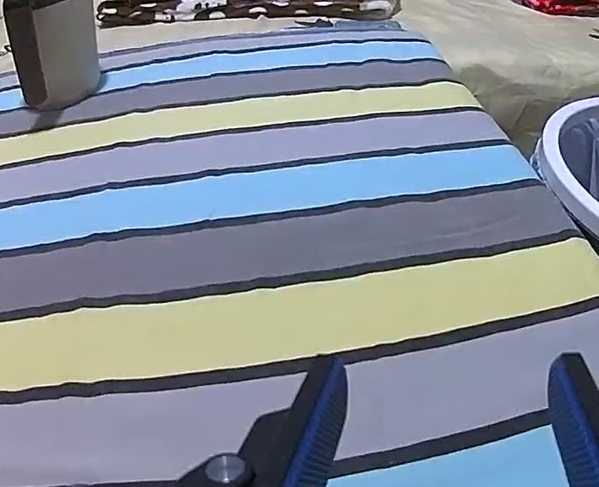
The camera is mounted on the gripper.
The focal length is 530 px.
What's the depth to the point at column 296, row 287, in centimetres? Estimated at 26.0 centimetres.
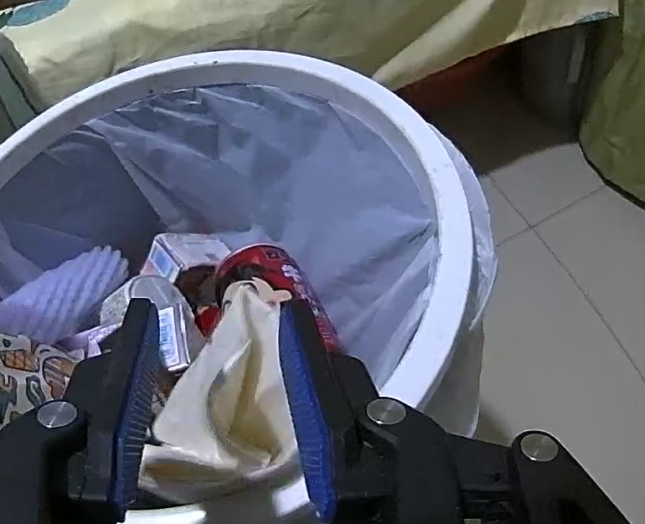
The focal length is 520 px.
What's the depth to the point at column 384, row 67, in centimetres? Estimated at 60.5 centimetres.
